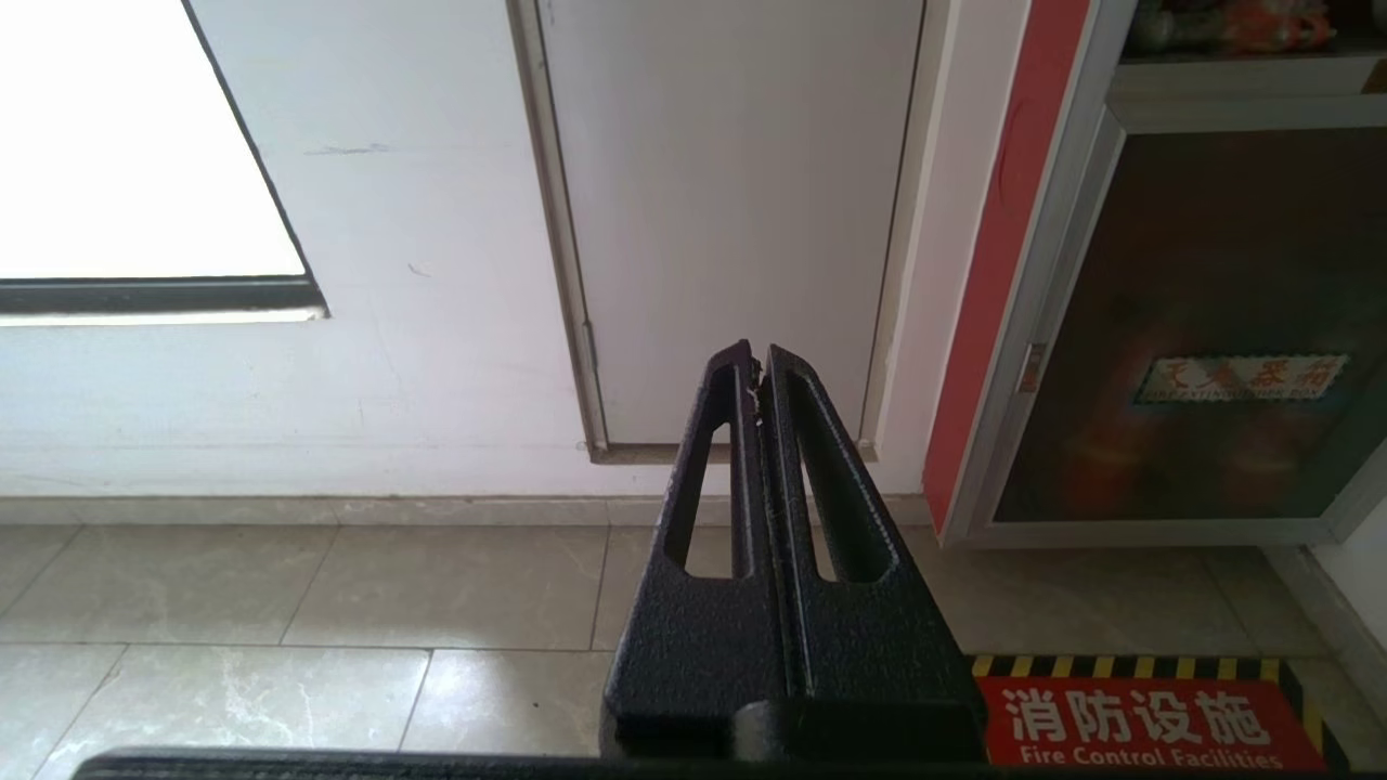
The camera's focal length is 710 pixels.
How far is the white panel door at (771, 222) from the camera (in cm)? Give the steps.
Physical span ≈ 49.8 cm
Edges: (572, 222), (890, 222)
Span in pixels = 890 - 572 = 318 px
Depth = focal length · physical span / span in pixels = 710 · 49.8 / 318 = 111.2 cm
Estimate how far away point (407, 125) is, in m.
0.994
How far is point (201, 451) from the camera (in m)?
1.438
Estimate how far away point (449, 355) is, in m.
1.258
